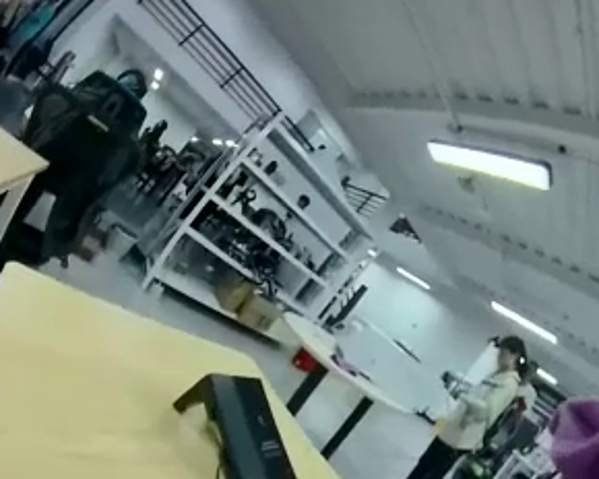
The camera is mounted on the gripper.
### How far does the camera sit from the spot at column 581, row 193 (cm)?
approximately 186.7 centimeters

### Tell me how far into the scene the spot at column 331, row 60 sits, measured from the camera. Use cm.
approximately 350.5 centimeters

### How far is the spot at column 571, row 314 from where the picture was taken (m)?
approximately 2.993 meters

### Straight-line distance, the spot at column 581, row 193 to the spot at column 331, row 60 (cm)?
approximately 286.0 centimeters

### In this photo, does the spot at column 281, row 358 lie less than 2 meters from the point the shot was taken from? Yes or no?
no

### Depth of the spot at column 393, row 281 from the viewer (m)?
approximately 5.578 meters

